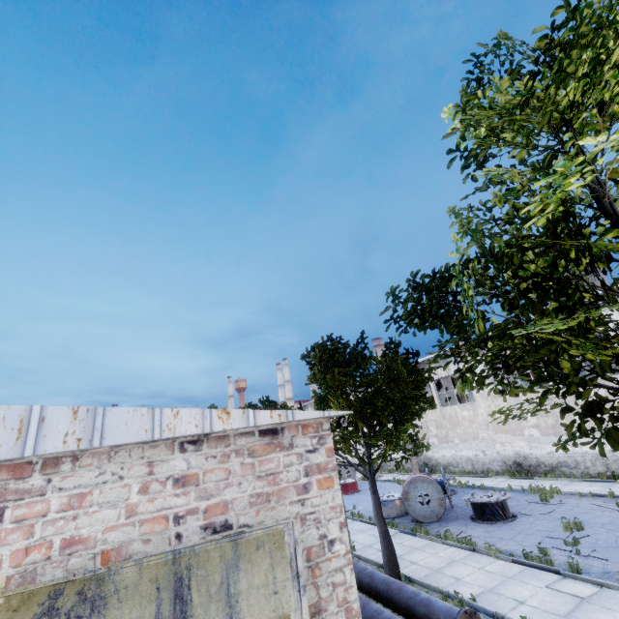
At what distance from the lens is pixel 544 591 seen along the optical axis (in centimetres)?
832

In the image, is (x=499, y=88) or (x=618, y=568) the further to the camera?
(x=618, y=568)

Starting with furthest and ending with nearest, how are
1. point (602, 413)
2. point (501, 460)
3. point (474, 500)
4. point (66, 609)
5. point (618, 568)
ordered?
1. point (501, 460)
2. point (474, 500)
3. point (618, 568)
4. point (602, 413)
5. point (66, 609)

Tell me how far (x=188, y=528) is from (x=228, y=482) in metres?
0.58

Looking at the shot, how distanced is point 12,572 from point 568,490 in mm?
22984

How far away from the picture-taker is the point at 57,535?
2.93 m

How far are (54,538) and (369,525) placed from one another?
17420 millimetres

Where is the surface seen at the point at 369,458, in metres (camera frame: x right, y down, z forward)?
(2.13, 5.27, 10.92)

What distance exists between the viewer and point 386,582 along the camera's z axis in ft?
24.7

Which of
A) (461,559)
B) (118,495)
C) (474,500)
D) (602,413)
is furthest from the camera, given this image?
(474,500)

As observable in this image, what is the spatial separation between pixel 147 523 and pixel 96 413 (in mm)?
1272

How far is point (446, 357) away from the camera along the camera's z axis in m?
4.89

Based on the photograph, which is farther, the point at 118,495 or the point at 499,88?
the point at 499,88

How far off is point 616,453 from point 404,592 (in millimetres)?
18486

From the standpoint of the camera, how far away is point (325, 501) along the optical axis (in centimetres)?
409

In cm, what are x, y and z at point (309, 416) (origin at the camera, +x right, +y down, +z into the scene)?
(1, 146, 421)

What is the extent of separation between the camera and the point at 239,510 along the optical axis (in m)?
3.64

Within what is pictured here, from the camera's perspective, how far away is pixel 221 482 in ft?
12.1

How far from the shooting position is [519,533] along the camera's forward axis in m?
12.4

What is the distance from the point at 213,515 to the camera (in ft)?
11.5

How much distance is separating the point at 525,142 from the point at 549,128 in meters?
0.46

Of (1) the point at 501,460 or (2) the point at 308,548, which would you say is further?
(1) the point at 501,460

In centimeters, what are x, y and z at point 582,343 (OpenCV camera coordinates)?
(345, 43, 391)
